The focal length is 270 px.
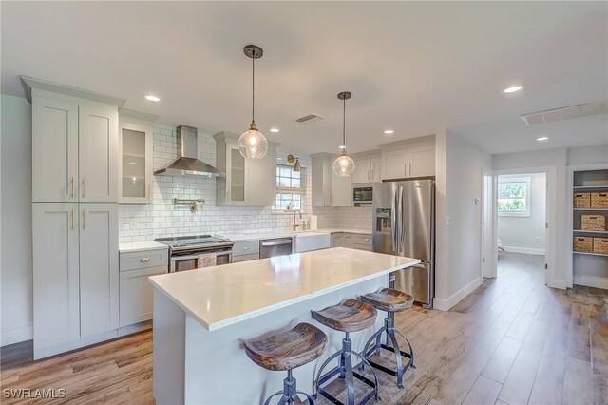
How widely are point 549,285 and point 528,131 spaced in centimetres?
299

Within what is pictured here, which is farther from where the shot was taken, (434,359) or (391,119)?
(391,119)

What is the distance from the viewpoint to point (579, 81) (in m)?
2.23

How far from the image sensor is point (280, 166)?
5102 mm

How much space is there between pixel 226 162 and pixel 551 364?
4250mm

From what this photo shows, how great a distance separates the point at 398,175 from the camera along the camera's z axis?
4.33 metres

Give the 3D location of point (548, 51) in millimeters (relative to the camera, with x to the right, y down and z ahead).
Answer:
(1665, -1025, 1823)

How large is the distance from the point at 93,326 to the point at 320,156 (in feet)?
13.9

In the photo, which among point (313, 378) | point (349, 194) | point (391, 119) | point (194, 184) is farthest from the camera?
point (349, 194)

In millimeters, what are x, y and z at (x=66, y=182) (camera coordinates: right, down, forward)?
(-2249, -193, 2531)

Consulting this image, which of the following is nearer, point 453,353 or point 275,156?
point 453,353

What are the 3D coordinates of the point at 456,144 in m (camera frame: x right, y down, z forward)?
(2.24, -0.86, 3.93)

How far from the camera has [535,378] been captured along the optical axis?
2.24m

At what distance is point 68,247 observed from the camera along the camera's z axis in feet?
8.34

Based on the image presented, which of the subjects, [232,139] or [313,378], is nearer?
[313,378]

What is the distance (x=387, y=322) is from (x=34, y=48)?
11.2 feet

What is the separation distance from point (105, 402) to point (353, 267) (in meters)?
2.06

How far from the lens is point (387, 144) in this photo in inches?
175

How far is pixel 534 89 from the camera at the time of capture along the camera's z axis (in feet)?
7.83

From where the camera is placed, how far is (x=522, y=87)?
2346mm

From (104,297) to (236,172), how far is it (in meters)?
2.19

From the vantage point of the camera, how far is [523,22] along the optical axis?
1544 mm

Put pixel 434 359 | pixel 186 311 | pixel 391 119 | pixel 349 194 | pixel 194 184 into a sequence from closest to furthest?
pixel 186 311 → pixel 434 359 → pixel 391 119 → pixel 194 184 → pixel 349 194
